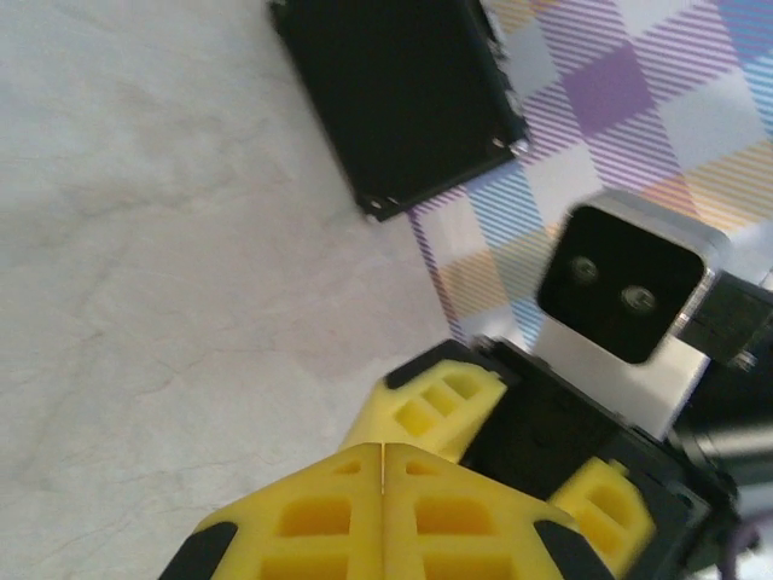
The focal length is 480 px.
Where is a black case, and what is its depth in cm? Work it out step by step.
Position in the image: (412, 96)
Endpoints: (318, 115), (491, 33)
Apparent size = √((491 - 318)² + (115 - 33)²) = 191 px
Real size ≈ 21.2 cm
Depth = focal length · real size / apparent size = 480 · 21.2 / 191 = 53.3 cm
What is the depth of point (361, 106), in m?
0.54
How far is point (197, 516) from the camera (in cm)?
30.8
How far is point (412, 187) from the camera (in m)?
0.54
